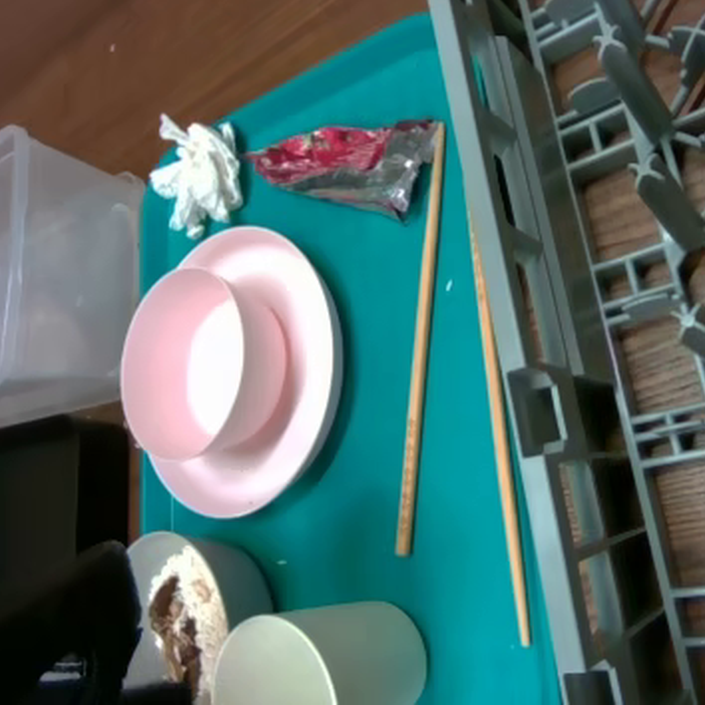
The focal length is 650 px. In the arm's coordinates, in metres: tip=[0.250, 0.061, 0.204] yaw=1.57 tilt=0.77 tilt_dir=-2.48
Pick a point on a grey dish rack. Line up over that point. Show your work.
Grey dish rack: pixel (536, 150)
Going straight down, the gripper lands at: (695, 492)
Offset right in the picture ~ -0.050 m
Offset up in the picture ~ 0.147 m
Picture right, in the arm's axes = (cos(yaw), sin(yaw)) = (cos(1.57), sin(1.57)) = (0.001, 1.000)
Picture up, in the arm's axes = (-sin(yaw), cos(yaw)) = (-1.000, 0.001)
Move = offset right * picture right + offset up * picture up = -0.050 * (0.001, 1.000) + 0.147 * (-1.000, 0.001) = (-0.147, -0.050) m
New position = tip + move = (0.250, 0.061) + (-0.147, -0.050) = (0.103, 0.011) m
Length of the move = sqrt((-0.147)**2 + (-0.050)**2) = 0.155 m
Already lined up (within 0.02 m)? 0.155 >= 0.02, so no
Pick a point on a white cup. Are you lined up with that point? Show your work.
White cup: pixel (337, 654)
Going straight down, the gripper lands at: (695, 492)
Offset right in the picture ~ -0.137 m
Offset up in the picture ~ -0.069 m
Picture right, in the arm's axes = (cos(yaw), sin(yaw)) = (cos(1.57), sin(1.57)) = (0.001, 1.000)
Picture up, in the arm's axes = (-sin(yaw), cos(yaw)) = (-1.000, 0.001)
Move = offset right * picture right + offset up * picture up = -0.137 * (0.001, 1.000) + (-0.069) * (-1.000, 0.001) = (0.069, -0.137) m
New position = tip + move = (0.250, 0.061) + (0.069, -0.137) = (0.319, -0.076) m
Length of the move = sqrt(0.069**2 + (-0.137)**2) = 0.153 m
Lined up (within 0.02 m)? 0.153 >= 0.02, so no
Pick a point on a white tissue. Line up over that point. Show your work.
White tissue: pixel (196, 180)
Going straight down, the gripper lands at: (695, 492)
Offset right in the picture ~ -0.311 m
Offset up in the picture ~ 0.199 m
Picture right, in the arm's axes = (cos(yaw), sin(yaw)) = (cos(1.57), sin(1.57)) = (0.001, 1.000)
Picture up, in the arm's axes = (-sin(yaw), cos(yaw)) = (-1.000, 0.001)
Move = offset right * picture right + offset up * picture up = -0.311 * (0.001, 1.000) + 0.199 * (-1.000, 0.001) = (-0.199, -0.311) m
New position = tip + move = (0.250, 0.061) + (-0.199, -0.311) = (0.051, -0.250) m
Length of the move = sqrt((-0.199)**2 + (-0.311)**2) = 0.369 m
Already lined up (within 0.02 m)? 0.369 >= 0.02, so no
